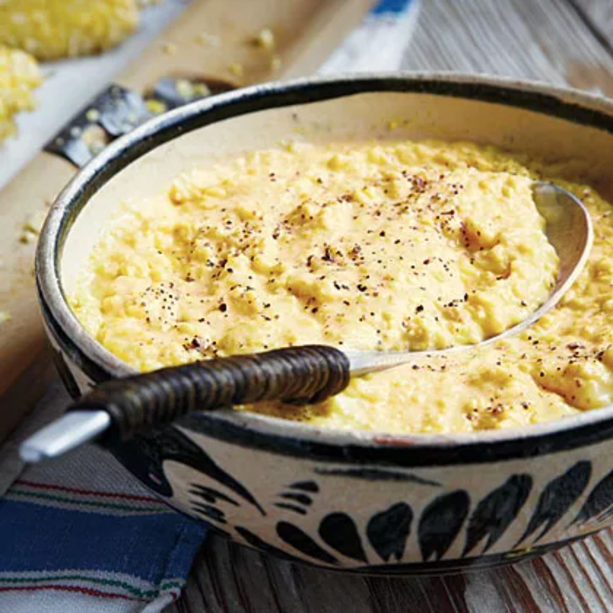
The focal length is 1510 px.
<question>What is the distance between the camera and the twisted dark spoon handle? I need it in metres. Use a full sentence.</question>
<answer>Seen from the camera, the twisted dark spoon handle lies at a depth of 0.471 metres.</answer>
